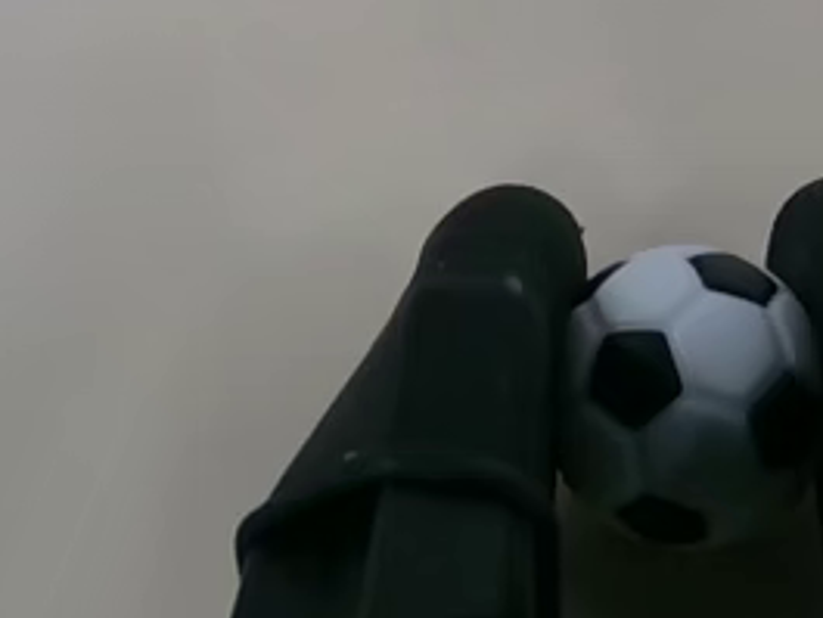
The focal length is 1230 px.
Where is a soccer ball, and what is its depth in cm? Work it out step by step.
Pixel: (687, 389)
Edges: (682, 545), (700, 248)
Size in pixels = √((700 − 682)² + (545 − 248)²) = 298 px
True size ≈ 2.0 cm
Distance from the camera = focal length × true size ÷ size in pixels = 1230 × 2.0 ÷ 298 = 8.3 cm
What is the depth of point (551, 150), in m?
0.122
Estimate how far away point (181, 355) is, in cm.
10.9
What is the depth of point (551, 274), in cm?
8.4
